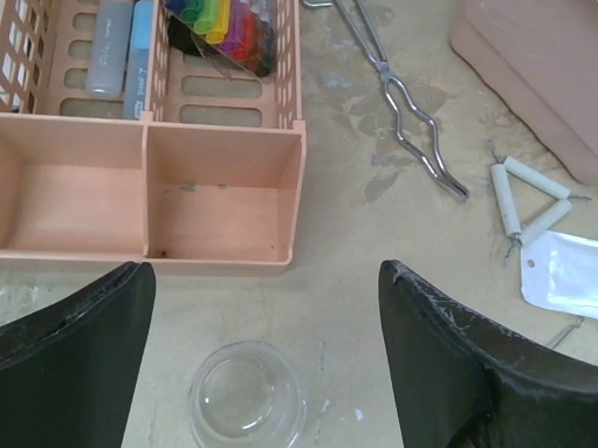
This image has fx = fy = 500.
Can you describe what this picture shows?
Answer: A gripper with two dark fingers is above a worn tabletop that holds peach plastic organizers, metal tongs, a clear round container, and a triangle made of white tubes and wire.
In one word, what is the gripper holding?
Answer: Nothing
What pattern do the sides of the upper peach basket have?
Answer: The sides have a grid of small holes.
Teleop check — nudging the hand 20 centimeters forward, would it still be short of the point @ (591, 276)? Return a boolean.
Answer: false
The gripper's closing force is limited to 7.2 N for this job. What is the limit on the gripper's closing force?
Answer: The closing force is limited to 7.2 N.
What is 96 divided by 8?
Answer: 96 divided by 8 is 12.
